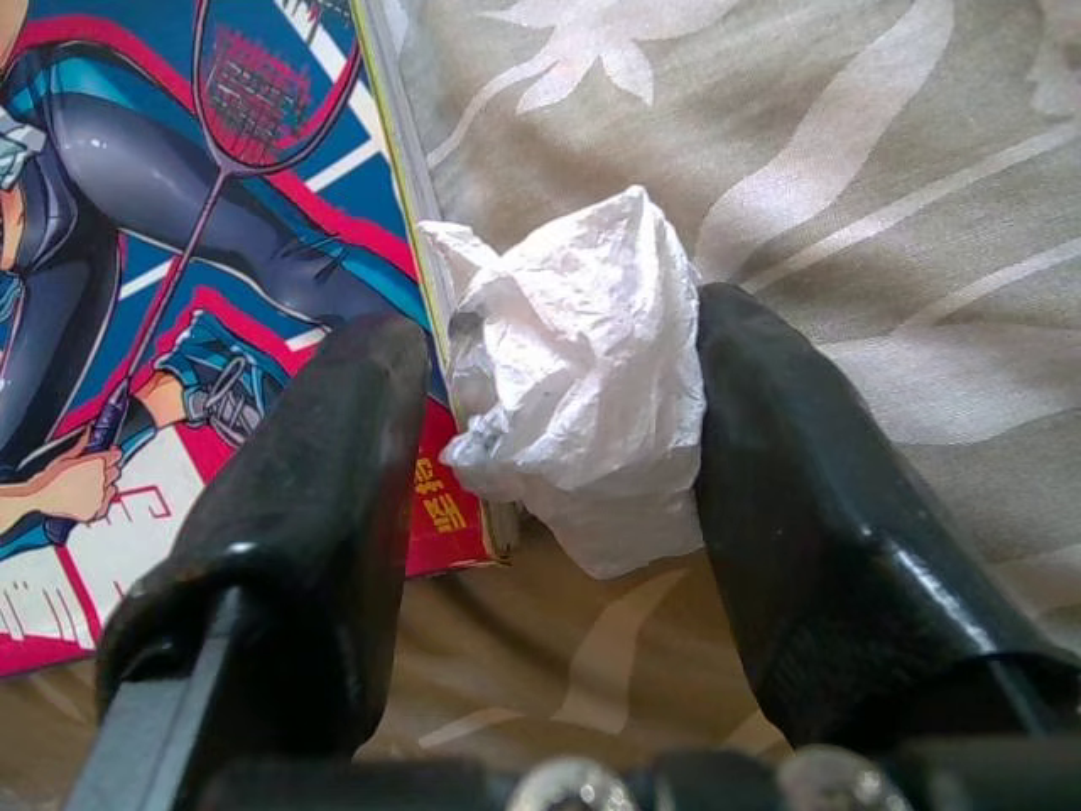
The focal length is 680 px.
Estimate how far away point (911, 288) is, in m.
0.092
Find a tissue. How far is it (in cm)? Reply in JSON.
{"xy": [576, 375], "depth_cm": 8.4}
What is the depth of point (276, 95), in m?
0.121
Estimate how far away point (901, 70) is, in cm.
9.4
